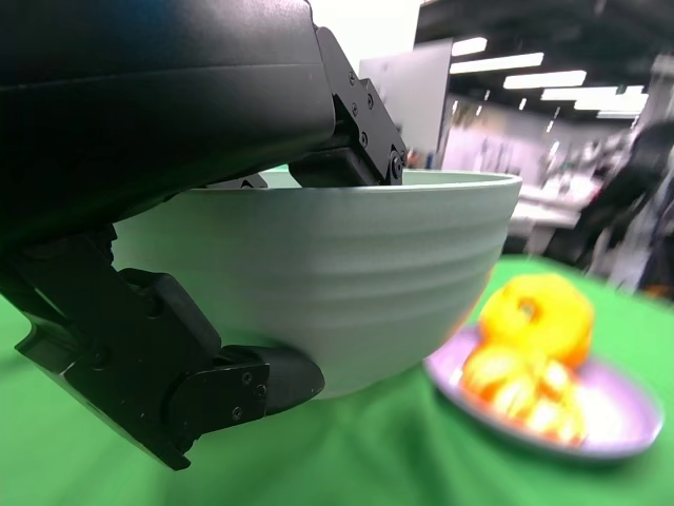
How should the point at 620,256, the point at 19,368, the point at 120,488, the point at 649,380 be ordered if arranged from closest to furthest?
the point at 120,488 → the point at 19,368 → the point at 649,380 → the point at 620,256

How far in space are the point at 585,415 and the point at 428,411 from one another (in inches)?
5.52

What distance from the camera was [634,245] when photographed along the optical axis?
241.7 cm

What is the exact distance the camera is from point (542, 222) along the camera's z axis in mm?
1347

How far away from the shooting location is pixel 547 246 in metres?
1.799

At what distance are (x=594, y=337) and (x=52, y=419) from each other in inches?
22.76

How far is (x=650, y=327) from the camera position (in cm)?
59.3

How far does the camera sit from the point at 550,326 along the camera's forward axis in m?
0.424

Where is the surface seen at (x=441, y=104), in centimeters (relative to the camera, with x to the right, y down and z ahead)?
(32.6, -49.2, 136.9)

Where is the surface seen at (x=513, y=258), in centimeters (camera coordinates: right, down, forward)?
(35.4, 1.1, 86.0)

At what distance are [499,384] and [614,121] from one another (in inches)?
202.84

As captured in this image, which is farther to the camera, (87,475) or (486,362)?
(486,362)

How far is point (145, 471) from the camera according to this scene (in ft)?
0.797

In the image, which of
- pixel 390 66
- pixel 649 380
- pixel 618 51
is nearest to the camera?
pixel 649 380

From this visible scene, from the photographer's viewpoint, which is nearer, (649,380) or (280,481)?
(280,481)

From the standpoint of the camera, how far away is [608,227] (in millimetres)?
1852

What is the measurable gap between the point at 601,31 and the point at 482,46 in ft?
3.909

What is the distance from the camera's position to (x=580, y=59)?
4.437 m

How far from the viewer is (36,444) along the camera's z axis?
0.247 meters

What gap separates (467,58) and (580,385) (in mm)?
5114

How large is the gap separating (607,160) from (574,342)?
7.130 feet

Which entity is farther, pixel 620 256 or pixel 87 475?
pixel 620 256

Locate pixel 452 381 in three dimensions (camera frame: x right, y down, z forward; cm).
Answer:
(10.0, 11.7, 37.8)
